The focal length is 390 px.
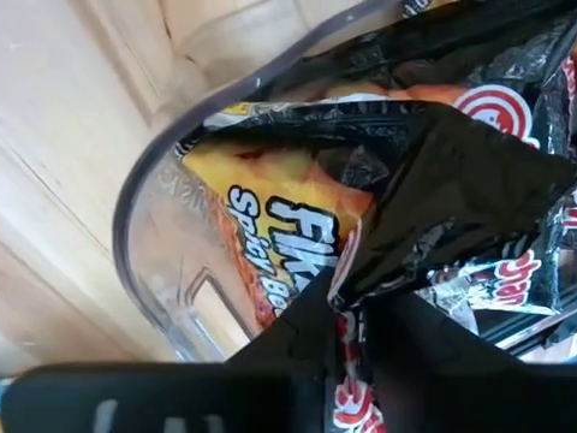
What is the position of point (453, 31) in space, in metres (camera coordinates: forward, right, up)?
(0.103, 0.045, 0.050)

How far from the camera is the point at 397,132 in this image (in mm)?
87

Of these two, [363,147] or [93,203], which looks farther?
[93,203]

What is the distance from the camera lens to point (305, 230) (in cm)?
9.5

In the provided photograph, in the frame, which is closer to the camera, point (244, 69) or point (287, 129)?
point (287, 129)

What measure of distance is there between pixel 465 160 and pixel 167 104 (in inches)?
4.83

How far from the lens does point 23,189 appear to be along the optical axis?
0.162m

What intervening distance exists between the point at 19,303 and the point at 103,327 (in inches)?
1.63

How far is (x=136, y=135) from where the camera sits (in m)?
0.162

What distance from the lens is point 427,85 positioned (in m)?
0.103

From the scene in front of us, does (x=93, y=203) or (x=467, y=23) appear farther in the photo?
(x=93, y=203)

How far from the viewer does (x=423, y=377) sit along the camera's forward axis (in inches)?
2.44

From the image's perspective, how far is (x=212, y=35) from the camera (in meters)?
0.149

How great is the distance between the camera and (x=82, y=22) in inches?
5.34

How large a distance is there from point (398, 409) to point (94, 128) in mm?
146

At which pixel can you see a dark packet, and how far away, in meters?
(454,181), 0.075 meters

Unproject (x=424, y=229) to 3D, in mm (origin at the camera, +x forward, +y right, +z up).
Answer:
(74, 27, -2)

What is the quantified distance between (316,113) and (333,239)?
3.1 cm
